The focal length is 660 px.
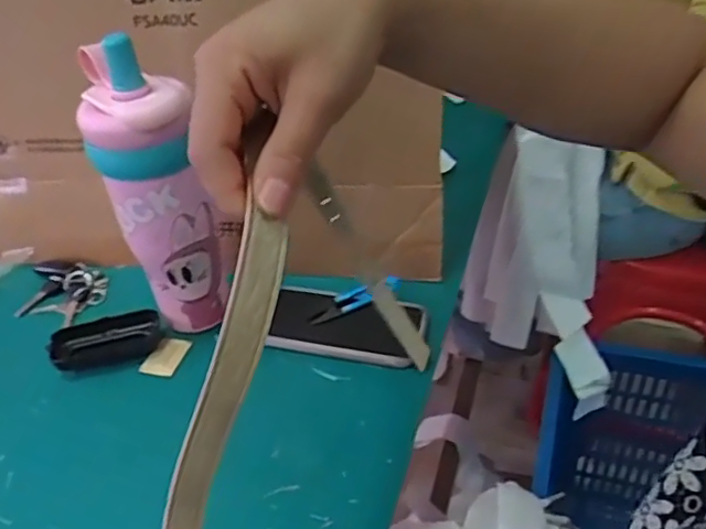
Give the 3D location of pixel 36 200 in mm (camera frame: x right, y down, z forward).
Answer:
(-394, -80, 806)

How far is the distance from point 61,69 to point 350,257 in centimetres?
38.8

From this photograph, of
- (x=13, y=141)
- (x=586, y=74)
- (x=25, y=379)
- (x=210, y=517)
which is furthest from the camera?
(x=13, y=141)

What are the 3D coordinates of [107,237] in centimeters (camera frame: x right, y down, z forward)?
(-30.4, -3.3, 80.4)

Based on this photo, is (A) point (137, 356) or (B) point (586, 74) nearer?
(B) point (586, 74)

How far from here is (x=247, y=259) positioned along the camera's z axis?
0.258m

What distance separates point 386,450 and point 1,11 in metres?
0.624

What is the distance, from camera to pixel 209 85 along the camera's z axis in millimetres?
259

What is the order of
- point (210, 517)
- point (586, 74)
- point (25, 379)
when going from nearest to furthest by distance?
point (586, 74) < point (210, 517) < point (25, 379)

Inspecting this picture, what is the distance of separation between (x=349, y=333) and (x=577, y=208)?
502 millimetres

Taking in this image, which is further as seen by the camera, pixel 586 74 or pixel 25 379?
pixel 25 379

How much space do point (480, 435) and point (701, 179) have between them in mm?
1106

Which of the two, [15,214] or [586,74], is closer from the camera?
[586,74]

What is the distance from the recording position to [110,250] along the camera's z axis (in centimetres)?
81.0

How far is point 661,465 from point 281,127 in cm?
126.8

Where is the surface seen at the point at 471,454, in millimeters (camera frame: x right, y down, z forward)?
(245, 394, 1369)

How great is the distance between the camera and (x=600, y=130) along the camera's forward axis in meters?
0.385

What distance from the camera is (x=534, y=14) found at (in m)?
0.332

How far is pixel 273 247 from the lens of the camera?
0.870 feet

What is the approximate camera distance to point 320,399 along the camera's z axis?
62.0 cm

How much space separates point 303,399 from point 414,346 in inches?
4.62

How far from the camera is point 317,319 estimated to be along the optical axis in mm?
692

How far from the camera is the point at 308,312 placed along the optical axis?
2.308 feet
